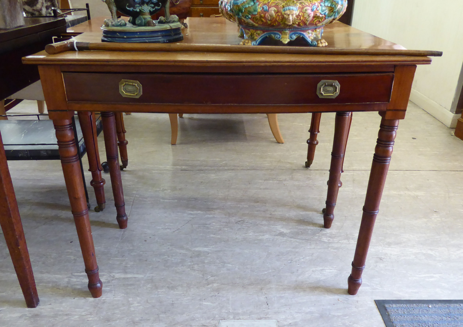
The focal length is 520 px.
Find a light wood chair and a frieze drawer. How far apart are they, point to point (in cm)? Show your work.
Light wood chair: at (269, 116), depth ≈ 233.5 cm
Frieze drawer: at (227, 88), depth ≈ 114.3 cm
Difference across the image ≈ 18.4 cm
Depth difference = 233.5 - 114.3 = 119.2 cm
Total distance = sqrt(difference across the image^2 + depth difference^2) = sqrt(18.4^2 + 119.2^2) = 120.6 cm
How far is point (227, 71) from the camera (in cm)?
112.5
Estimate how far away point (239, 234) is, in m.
1.64
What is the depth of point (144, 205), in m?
1.81
